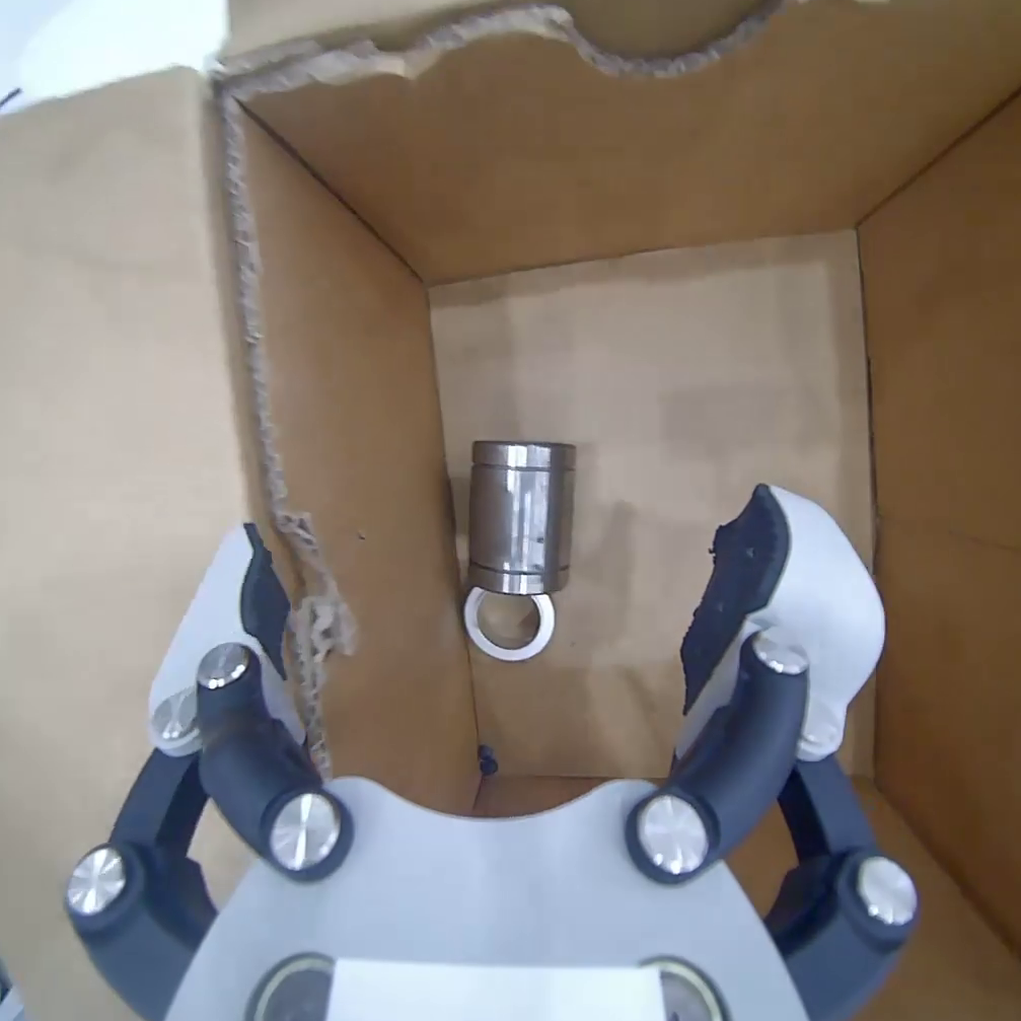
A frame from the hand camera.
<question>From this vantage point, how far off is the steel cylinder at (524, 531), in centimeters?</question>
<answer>21.4 cm</answer>
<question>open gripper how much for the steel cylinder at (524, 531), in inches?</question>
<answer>1.9 in</answer>
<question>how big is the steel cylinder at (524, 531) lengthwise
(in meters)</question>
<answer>0.069 m</answer>
